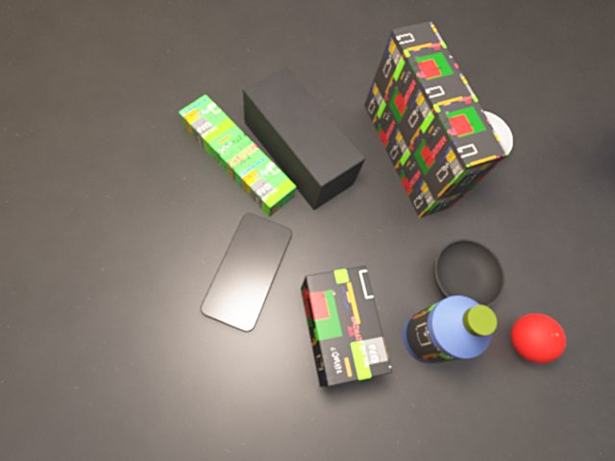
Relative to the camera, is the box at 237,156 nearer than the bottle at 449,330? (yes/no) Answer: no
Give me the range from the camera to the bowl at 469,272. Give it in millimeters. A rough figure will do. Answer: 602
How far does the point at 282,250 lie from the point of view of this shot? Give it in millimeters. A rough figure will do. Answer: 580
How far into the scene is the point at 495,182, counting from the camera? Give it in millimeters. A rough figure will do. Answer: 664
Of the point at 372,359 and the point at 291,193, which has the smaller depth? Answer: point at 372,359
